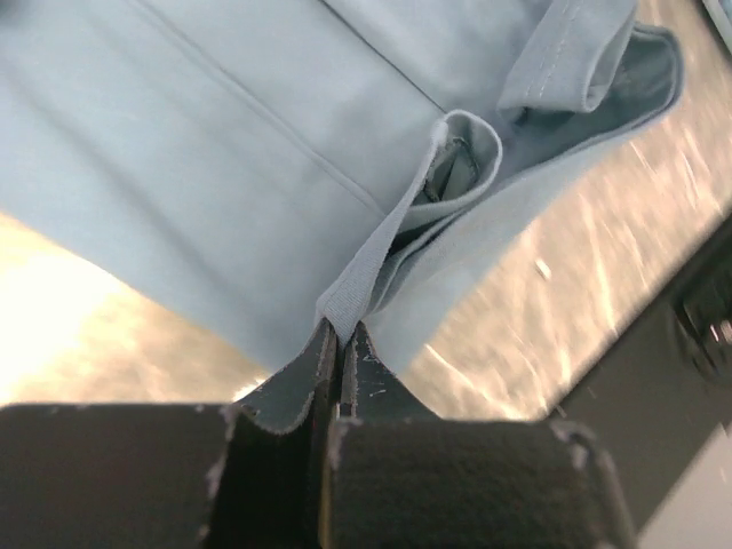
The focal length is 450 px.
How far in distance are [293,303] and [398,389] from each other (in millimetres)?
150

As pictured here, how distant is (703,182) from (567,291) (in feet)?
0.50

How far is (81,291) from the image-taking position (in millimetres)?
201

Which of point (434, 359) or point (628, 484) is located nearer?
point (434, 359)

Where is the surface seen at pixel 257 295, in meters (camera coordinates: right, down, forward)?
(-0.054, 0.009, 0.226)

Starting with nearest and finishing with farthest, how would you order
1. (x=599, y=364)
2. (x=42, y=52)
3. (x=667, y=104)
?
(x=667, y=104)
(x=42, y=52)
(x=599, y=364)

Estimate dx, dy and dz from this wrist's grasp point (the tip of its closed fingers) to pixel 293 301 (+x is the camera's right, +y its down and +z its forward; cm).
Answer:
(-3.1, -0.5, 8.3)

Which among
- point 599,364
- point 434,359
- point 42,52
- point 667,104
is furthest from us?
point 599,364

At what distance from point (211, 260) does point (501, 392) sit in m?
0.19

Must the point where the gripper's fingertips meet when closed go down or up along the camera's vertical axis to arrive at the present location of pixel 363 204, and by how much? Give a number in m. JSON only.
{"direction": "up", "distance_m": 0.058}

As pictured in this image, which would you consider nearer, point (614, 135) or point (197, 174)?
point (614, 135)

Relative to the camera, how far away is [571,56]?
15.6cm

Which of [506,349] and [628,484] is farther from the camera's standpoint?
[628,484]

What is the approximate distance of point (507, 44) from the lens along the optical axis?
26.7cm

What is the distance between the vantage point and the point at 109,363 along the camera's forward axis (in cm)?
20.4

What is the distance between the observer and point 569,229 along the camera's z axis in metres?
0.29

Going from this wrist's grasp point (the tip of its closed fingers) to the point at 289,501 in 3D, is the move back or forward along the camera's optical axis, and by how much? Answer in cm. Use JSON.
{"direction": "back", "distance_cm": 9.2}

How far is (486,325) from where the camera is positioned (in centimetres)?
27.0

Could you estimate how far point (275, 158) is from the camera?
0.750ft

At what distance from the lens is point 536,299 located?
0.926 feet

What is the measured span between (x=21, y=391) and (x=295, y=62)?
202 mm

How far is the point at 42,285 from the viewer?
196 millimetres

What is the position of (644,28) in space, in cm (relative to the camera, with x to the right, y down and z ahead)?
(9.7, -8.6, 15.3)

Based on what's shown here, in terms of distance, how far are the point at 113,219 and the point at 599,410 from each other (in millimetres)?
310

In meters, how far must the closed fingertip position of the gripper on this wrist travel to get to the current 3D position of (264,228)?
0.10

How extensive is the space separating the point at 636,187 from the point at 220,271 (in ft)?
0.93

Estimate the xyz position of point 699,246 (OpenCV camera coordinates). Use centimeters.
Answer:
(25.1, -2.3, 33.1)
